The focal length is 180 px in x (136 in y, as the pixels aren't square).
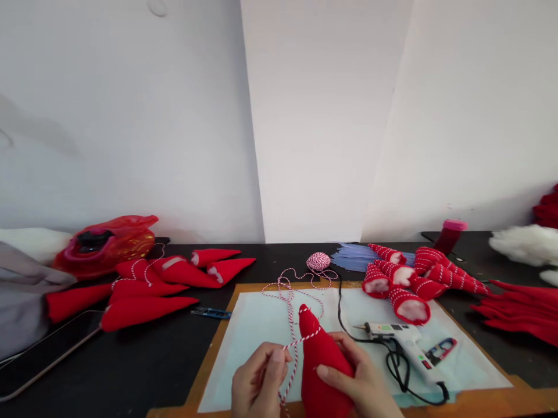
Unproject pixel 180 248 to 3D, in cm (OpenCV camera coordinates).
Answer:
(-57.9, 31.5, 122.5)

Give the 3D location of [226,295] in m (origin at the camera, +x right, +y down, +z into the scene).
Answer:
(-0.141, 0.320, 0.540)

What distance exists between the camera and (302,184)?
821mm

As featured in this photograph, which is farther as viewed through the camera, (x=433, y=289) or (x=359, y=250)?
(x=359, y=250)

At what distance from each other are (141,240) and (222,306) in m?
0.484

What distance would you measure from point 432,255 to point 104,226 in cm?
114.4

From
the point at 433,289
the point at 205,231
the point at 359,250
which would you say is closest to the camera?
the point at 433,289

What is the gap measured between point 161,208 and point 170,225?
0.108 meters

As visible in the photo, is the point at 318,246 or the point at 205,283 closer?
the point at 205,283

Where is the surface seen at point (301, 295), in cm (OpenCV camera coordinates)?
(6.6, 32.2, 50.5)

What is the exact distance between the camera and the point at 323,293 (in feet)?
1.651

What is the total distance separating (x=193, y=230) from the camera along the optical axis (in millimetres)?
905

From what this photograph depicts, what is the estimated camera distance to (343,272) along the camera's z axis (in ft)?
1.919

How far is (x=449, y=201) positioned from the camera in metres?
0.781

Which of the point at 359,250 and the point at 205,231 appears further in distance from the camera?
the point at 205,231

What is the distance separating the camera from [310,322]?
26.8cm

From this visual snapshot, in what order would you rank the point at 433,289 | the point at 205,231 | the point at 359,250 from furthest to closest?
the point at 205,231 → the point at 359,250 → the point at 433,289

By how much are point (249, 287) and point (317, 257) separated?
23.7cm

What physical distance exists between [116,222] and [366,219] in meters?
1.026

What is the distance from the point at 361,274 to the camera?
1.858 feet

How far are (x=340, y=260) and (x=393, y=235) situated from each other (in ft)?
1.475

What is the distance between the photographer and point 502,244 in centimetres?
58.1

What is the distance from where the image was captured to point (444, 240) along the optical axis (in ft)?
2.101
